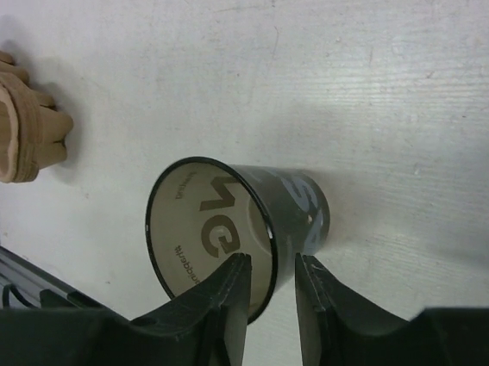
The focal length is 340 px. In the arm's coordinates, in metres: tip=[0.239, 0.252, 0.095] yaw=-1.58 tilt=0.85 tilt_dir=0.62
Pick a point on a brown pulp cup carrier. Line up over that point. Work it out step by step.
Brown pulp cup carrier: at (33, 128)
Spot straight below the gripper: (287, 238)
Offset right in the image ≈ -0.310 m
Offset up in the image ≈ 0.052 m
Image right, in the arm's axes = (cos(yaw), sin(yaw)) = (cos(-1.58), sin(-1.58)) = (-0.009, -1.000)
Image up, in the arm's axes = (-sin(yaw), cos(yaw)) = (1.000, -0.009)
Move = offset right × image right + offset up × image up = -0.310 × (-0.009, -1.000) + 0.052 × (1.000, -0.009) = (0.055, 0.310) m
Goal = tip + move = (0.239, 0.252) + (0.055, 0.310) = (0.294, 0.562) m
Distance to move = √(0.055² + 0.310²) = 0.315 m
Lined up before the move (within 0.02 m)? 0.315 ≥ 0.02, so no
